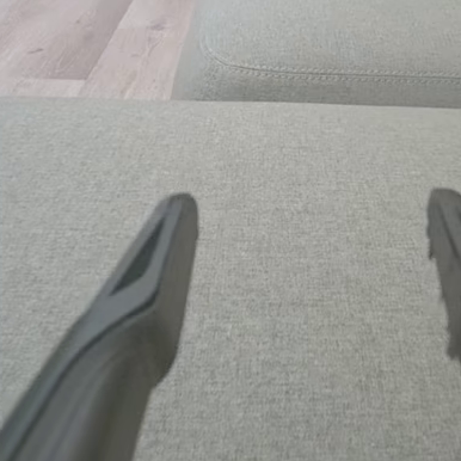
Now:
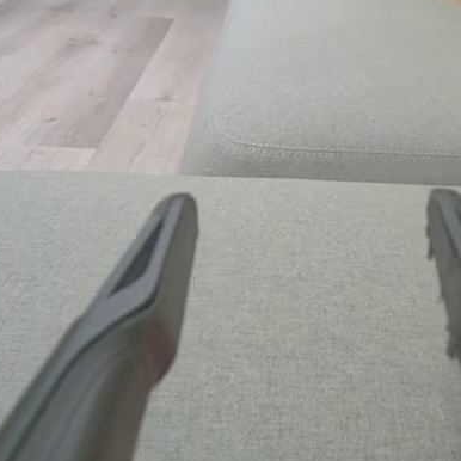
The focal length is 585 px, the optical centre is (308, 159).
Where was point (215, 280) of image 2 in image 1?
[208, 214]
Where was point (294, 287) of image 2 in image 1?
[300, 222]
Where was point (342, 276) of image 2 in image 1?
[355, 209]
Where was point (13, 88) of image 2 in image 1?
out of view
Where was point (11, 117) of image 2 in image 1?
out of view
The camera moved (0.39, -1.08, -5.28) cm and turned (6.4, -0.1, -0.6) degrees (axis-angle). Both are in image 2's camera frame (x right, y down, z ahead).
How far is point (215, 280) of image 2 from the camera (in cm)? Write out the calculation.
Match in image 1: (208, 214)
Lens distortion: small
Without the rotation = (208, 214) rotated by (-6.4, 0.1, 0.6) degrees = (206, 280)
Shift in x = 206 - 215 = -9 px, too small to triangulate
Estimated depth ~ 34.0 cm
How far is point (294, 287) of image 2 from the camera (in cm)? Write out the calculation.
Match in image 1: (300, 222)
Lens distortion: small
Without the rotation = (300, 222) rotated by (-6.4, 0.1, 0.6) degrees = (300, 289)
Shift in x = 300 - 294 = 6 px, too small to triangulate
Estimated depth ~ 33.8 cm
